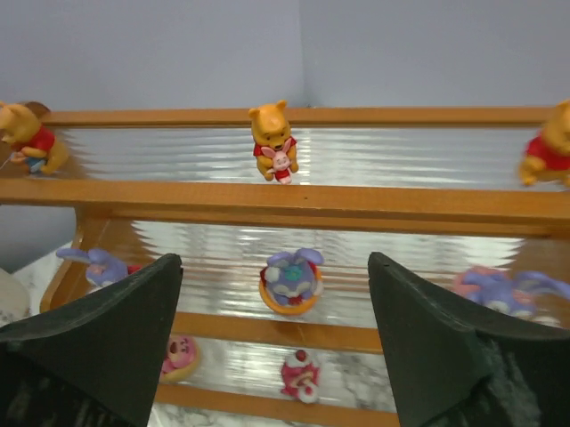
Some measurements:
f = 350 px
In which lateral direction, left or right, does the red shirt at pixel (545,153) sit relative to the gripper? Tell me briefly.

The red shirt at pixel (545,153)? right.

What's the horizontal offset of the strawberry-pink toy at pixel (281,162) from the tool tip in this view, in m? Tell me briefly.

0.003 m right or so.

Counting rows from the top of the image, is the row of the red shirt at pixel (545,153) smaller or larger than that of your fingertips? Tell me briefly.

The row number is smaller for the red shirt at pixel (545,153).

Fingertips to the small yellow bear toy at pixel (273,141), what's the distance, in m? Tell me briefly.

Looks like 0.091 m.

